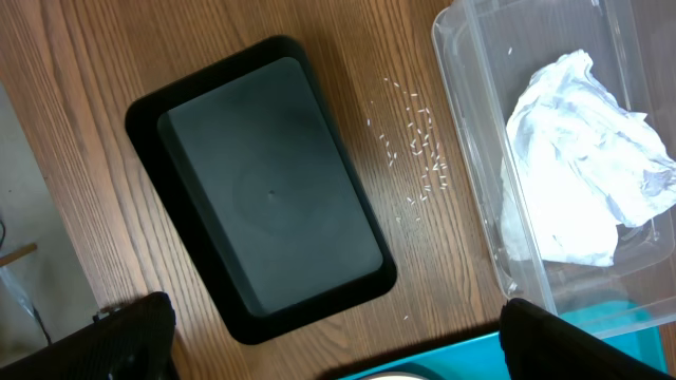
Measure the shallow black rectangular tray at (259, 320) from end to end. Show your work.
True size ~ 28.7 cm
Edges: (205, 69), (320, 318)
Size in the image = sqrt((320 - 205)**2 + (318 - 69)**2) = 274 px
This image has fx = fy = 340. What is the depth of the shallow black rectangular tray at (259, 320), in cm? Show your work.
Distance from the camera = focal length * true size / size in the image = 340 * 28.7 / 274 = 35.6 cm
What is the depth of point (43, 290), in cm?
122.0
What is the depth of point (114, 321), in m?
0.073
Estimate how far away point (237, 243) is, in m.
0.381
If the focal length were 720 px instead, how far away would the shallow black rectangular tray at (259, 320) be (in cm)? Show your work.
Distance from the camera = focal length * true size / size in the image = 720 * 28.7 / 274 = 75.4 cm
